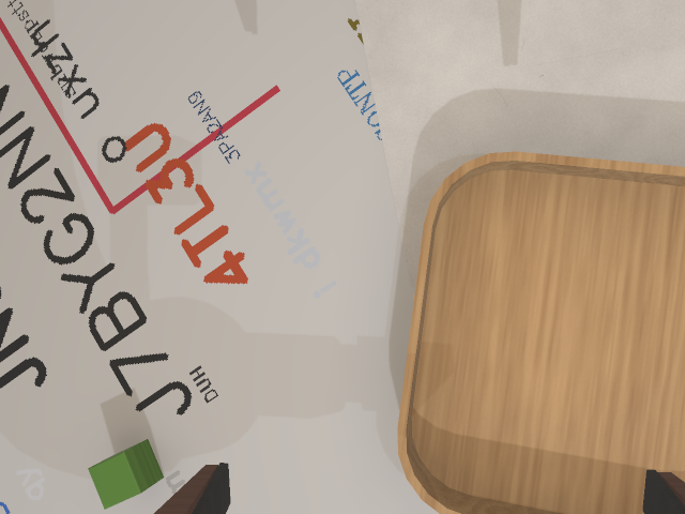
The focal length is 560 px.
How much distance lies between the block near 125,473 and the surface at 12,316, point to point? 0.104 m.
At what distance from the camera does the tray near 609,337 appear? 0.224 m.
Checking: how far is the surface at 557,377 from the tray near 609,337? 0.027 m.
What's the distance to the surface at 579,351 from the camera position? 0.227 m.
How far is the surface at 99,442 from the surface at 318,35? 0.222 m.
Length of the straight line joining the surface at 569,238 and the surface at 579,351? 0.047 m.
